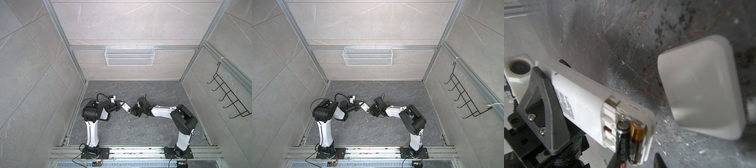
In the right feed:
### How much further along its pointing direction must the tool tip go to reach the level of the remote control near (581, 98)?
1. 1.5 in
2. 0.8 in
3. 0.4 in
2. 0.8 in

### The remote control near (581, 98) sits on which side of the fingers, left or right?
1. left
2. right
1. left

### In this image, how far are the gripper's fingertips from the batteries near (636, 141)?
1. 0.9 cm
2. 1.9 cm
2. 1.9 cm

